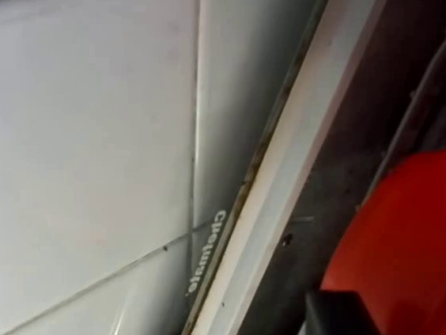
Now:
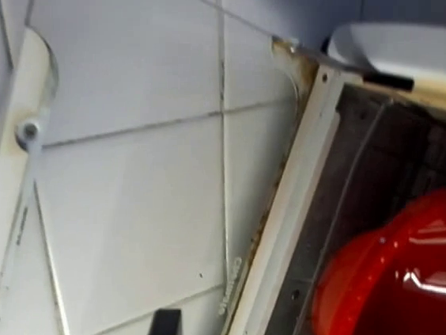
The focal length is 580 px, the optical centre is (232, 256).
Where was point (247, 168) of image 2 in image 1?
[233, 53]
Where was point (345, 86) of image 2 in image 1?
out of view
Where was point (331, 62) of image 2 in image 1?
out of view
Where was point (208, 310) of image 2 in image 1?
[166, 270]
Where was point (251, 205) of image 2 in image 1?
[235, 113]
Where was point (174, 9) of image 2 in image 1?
out of view
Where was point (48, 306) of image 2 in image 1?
out of view
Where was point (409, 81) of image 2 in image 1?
out of view
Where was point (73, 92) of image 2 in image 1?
out of view
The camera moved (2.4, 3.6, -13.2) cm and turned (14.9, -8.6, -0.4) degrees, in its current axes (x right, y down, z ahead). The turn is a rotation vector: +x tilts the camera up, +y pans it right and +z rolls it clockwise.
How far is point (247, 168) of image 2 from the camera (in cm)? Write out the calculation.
Same point in image 1: (233, 53)
Lens distortion: small
Without the rotation = (233, 53) rotated by (-14.9, 8.6, 0.4) degrees = (320, 211)
Parallax in x = 320 - 247 = 73 px
Pixels from centre = 320 - 232 = 88 px
Depth = (focal length * move right - pixels from centre * move ahead) / parallax = (580 * 2.4 - 88 * (-13.2)) / 73 = (1392 - (-1161.6)) / 73 = 2553.6 / 73 = 35.0 cm
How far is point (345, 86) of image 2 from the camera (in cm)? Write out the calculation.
Same point in image 1: out of view, so can't triangulate
Estimated depth: about 32.7 cm
